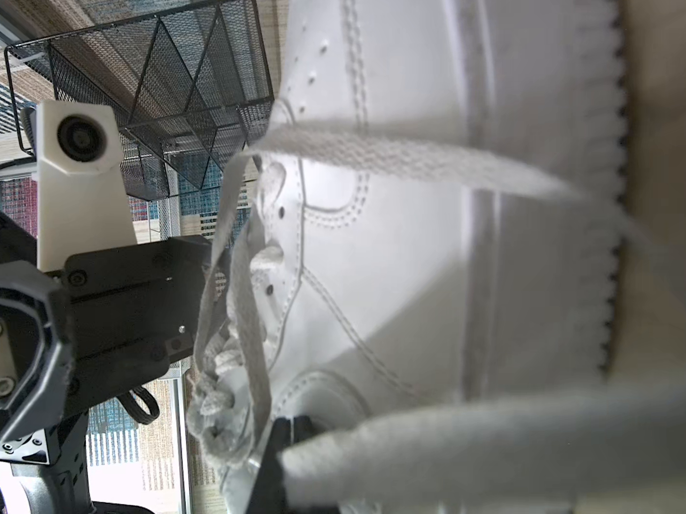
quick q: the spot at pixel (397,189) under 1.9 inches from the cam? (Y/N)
N.

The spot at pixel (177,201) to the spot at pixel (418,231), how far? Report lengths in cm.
Roughly 77.5 centimeters.

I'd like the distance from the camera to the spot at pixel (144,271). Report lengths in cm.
Roughly 16.3 centimeters.

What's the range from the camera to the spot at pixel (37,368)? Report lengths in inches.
Roughly 3.7 inches.

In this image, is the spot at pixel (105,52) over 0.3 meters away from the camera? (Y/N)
Y.

